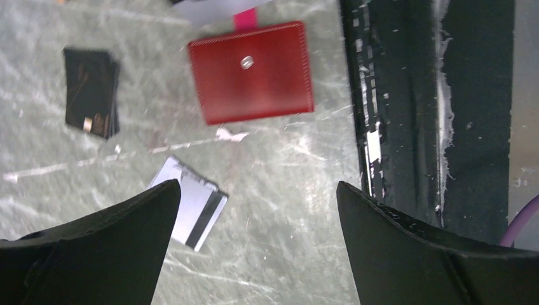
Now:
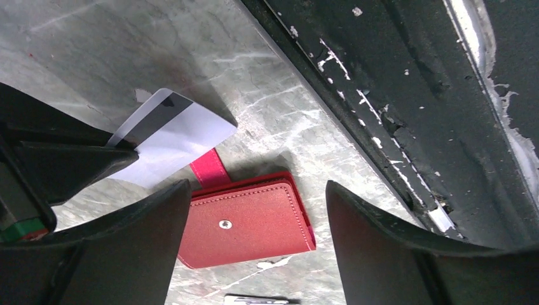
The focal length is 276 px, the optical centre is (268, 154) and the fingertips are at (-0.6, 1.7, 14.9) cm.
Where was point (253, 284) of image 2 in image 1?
[199, 154]
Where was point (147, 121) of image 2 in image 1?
out of view
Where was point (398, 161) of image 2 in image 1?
[366, 69]
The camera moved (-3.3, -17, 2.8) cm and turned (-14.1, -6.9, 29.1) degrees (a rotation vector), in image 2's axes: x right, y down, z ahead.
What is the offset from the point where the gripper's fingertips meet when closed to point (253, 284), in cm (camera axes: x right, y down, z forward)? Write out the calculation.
Match in image 1: (199, 154)
Lens distortion: small
Corrected for the turn = (199, 154) rotated by (14.1, 6.9, -29.1) degrees = (223, 114)
Parallax in y = 114 - 284 = -170 px
Pixels from centre = 114 - 154 = -40 px
Depth = (focal length · move down - pixels from centre · move ahead) / parallax = (276 · (-17) - (-40) · 2.8) / (-170) = (-4692 - (-112)) / (-170) = -4580 / (-170) = 26.9 cm
Right of the camera ≈ -1.5 cm
Down from the camera ≈ 12.9 cm
From the fingertips = (right, down, depth) - fingertips = (-1.5, 12.9, 26.9) - (-0.6, 1.7, 14.9) = (-0.9, 11.2, 12.0) cm
Between the fingers? no
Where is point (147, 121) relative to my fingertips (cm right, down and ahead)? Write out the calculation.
Match in image 1: out of view, so can't triangulate
Depth ≈ 13.7 cm
Right of the camera = (x - centre x) · depth / focal length = (147 - 268) · 13.7 / 276 = -6.0 cm
Down from the camera = (y - centre y) · depth / focal length = (121 - 154) · 13.7 / 276 = -1.6 cm
From the fingertips = (right, down, depth) - fingertips = (-6.0, -1.6, 13.7) - (-0.6, 1.7, 14.9) = (-5.4, -3.3, -1.2) cm
Between the fingers? no
